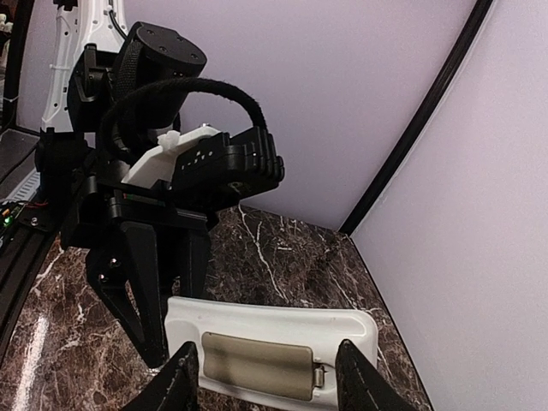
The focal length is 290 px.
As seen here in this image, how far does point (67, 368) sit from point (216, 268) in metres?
0.311

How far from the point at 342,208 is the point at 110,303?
2.579ft

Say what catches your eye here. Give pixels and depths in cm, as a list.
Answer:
- grey battery cover [258, 367]: 11.0 cm

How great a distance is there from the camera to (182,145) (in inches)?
5.62

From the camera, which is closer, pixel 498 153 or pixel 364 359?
pixel 364 359

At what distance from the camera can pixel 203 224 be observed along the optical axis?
19.0 centimetres

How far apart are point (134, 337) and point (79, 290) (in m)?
0.286

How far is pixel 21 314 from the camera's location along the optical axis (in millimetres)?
272

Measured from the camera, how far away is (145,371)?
309 mm

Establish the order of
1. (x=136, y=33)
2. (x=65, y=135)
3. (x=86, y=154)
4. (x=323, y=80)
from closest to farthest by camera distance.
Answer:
(x=136, y=33) → (x=65, y=135) → (x=86, y=154) → (x=323, y=80)

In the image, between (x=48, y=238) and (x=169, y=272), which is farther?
(x=48, y=238)

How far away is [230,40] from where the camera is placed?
54.5 cm

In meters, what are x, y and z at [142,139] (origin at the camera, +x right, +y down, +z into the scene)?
(-0.087, -0.047, 0.191)

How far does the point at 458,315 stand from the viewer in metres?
0.480

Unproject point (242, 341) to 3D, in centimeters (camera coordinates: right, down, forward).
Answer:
(-1.0, 5.7, 11.5)

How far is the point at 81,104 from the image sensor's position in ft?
0.679

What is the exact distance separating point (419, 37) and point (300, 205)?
1.871ft

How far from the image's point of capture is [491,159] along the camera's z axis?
50.1cm
